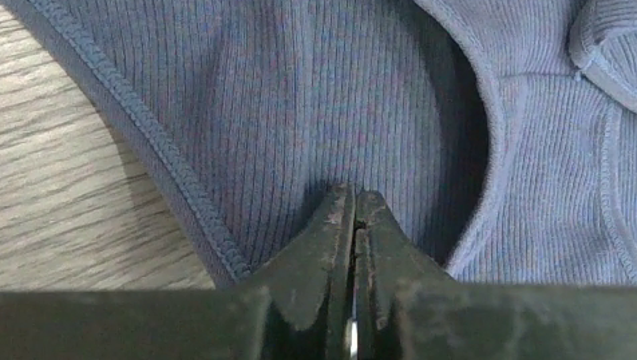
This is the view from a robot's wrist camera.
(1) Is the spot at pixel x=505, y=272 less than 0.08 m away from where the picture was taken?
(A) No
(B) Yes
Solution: (A)
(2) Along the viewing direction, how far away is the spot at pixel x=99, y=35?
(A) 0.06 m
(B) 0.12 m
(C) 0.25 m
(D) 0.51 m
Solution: (B)
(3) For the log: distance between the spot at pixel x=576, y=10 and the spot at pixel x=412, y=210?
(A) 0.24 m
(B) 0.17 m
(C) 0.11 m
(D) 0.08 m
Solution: (D)
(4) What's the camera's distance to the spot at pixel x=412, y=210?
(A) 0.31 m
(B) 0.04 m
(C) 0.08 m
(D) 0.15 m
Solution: (D)
